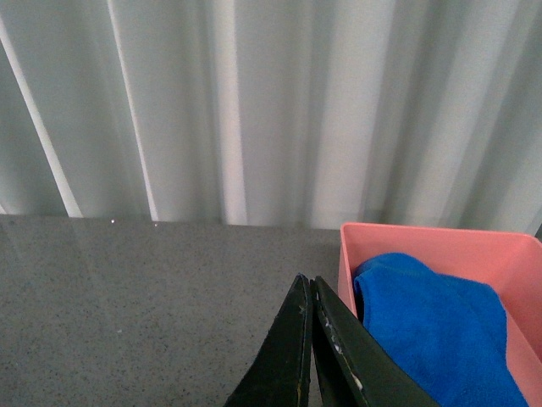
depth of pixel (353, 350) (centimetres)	7
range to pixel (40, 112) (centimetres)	51
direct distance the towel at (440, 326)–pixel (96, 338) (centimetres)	39
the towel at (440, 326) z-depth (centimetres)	32
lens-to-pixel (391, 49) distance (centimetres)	45
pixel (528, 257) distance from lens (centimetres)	43
